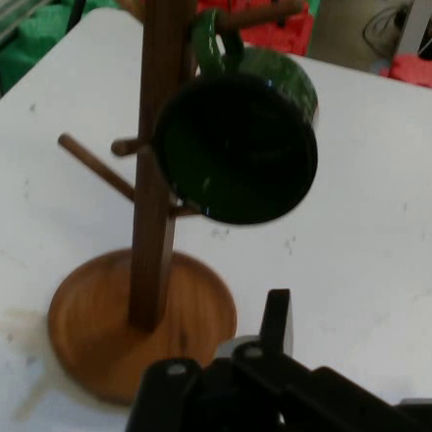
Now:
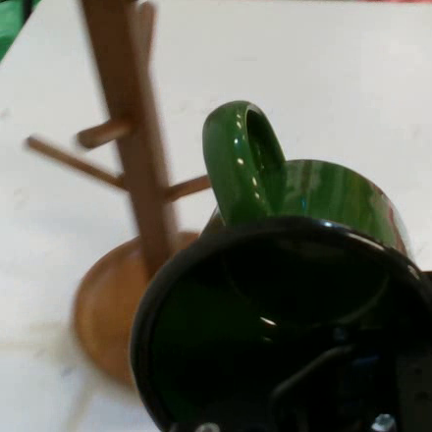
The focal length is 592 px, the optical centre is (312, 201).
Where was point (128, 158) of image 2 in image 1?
[143, 174]
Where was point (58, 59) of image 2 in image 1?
[91, 68]
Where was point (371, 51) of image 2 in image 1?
[380, 124]
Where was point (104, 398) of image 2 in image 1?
[62, 389]
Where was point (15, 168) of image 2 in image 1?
[29, 159]
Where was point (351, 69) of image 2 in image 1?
[358, 136]
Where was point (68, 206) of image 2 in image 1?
[69, 204]
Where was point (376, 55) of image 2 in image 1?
[383, 129]
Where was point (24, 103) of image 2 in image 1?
[50, 101]
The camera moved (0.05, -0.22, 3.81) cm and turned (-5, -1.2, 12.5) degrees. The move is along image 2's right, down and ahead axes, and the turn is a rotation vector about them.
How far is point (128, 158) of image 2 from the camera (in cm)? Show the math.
Same point in image 1: (143, 174)
Lens distortion: small
Corrected for the turn = (143, 174) rotated by (5, 1.2, -12.5) degrees = (148, 159)
Shift in x = 148 - 128 = 20 px
Pixels from centre = 148 - 312 = -164 px
Depth = (focal length * move right - pixels from centre * move ahead) / shift = (592 * 0.05 - (-164) * 3.81) / 20 = (29.6 - (-624.84)) / 20 = 654.44 / 20 = 32.7 cm
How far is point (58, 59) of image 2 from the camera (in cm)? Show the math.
Same point in image 1: (91, 68)
Lens distortion: small
Corrected for the turn = (91, 68) rotated by (5, 1.2, -12.5) degrees = (71, 65)
Shift in x = 71 - 58 = 13 px
Pixels from centre = 71 - 312 = -241 px
Depth = (focal length * move right - pixels from centre * move ahead) / shift = (592 * 0.05 - (-241) * 3.81) / 13 = (29.6 - (-918.21)) / 13 = 947.81 / 13 = 72.9 cm
